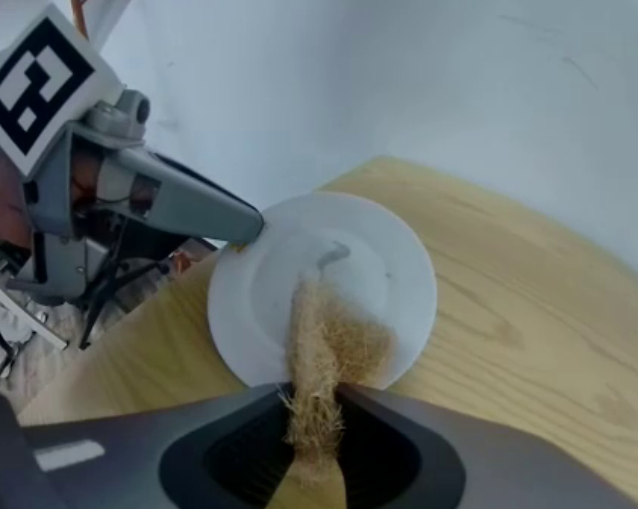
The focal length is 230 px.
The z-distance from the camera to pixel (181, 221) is 12.1 centimeters.
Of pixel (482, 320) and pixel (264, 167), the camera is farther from pixel (264, 167).
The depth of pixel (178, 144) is 78.8 centimeters.
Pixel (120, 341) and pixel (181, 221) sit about 11.9 centimeters from each other.
